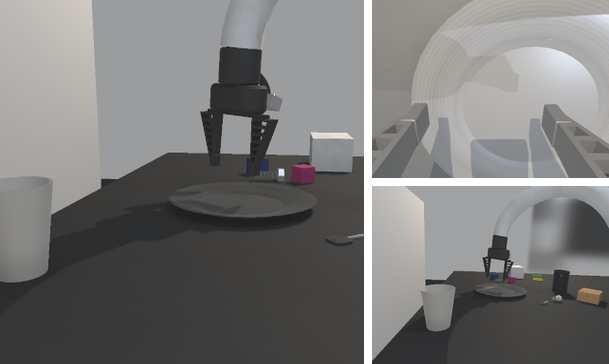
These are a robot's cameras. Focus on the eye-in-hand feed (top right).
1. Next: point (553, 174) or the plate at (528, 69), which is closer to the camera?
the plate at (528, 69)
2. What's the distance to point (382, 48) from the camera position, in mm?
152 mm
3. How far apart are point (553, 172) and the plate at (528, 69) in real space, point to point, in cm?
12.6 cm
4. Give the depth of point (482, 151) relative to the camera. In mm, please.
194 mm
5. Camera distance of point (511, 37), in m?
0.136 m
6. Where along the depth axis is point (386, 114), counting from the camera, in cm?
18.5 cm
